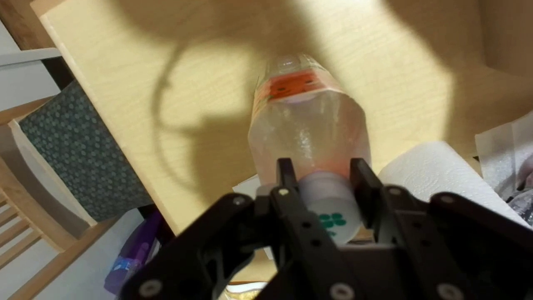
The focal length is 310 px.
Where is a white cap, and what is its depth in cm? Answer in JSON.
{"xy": [326, 191], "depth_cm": 15.3}
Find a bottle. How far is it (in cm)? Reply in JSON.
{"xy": [308, 126], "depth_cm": 18.5}
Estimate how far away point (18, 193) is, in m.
0.878
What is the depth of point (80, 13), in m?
0.422
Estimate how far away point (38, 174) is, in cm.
96.8
